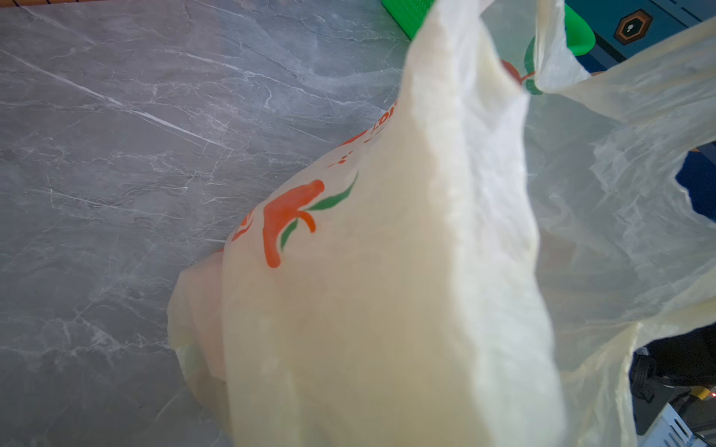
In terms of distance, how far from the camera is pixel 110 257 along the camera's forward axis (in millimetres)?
247

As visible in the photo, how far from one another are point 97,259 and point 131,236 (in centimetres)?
3.2

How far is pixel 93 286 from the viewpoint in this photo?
235mm

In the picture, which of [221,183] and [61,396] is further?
[221,183]

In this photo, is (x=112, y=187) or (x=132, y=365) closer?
(x=132, y=365)

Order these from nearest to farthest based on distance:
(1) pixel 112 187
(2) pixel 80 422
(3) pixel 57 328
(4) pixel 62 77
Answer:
(2) pixel 80 422 → (3) pixel 57 328 → (1) pixel 112 187 → (4) pixel 62 77

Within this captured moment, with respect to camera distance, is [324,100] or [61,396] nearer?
[61,396]

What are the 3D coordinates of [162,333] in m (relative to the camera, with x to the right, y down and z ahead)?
(-0.170, 0.098, 0.229)

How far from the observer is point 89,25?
1.188 feet

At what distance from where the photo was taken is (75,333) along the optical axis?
219 millimetres

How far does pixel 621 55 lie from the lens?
0.456 m

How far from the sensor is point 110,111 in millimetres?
312

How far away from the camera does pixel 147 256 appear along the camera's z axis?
0.253 meters

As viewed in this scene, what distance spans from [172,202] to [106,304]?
10.7 cm

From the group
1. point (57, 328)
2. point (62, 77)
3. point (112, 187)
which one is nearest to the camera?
point (57, 328)

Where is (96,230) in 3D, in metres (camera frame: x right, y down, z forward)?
(-0.256, 0.011, 0.254)

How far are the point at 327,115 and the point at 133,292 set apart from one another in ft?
0.988

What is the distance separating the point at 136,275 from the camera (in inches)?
9.62

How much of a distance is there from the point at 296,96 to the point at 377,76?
0.484ft

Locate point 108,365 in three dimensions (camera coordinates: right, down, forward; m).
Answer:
(-0.205, 0.117, 0.214)

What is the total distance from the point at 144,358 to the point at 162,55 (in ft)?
1.237

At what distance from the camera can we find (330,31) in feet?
1.490

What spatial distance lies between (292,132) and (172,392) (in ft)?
0.959
